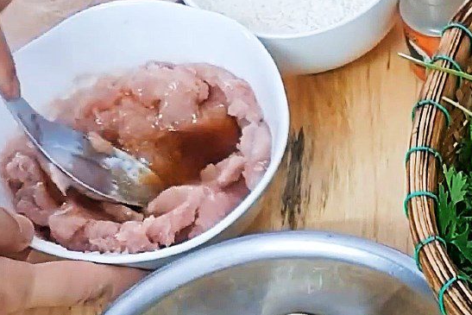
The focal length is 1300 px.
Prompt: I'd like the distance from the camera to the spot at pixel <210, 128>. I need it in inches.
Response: 23.4 in

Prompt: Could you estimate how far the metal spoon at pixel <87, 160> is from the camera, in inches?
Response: 22.9 in

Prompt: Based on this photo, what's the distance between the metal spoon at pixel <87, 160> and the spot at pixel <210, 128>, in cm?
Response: 5.9 cm

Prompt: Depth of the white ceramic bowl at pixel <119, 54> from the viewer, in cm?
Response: 61.7 cm

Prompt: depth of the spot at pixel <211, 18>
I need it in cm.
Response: 59.0 cm

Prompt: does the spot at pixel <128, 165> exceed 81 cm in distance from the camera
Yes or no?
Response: no

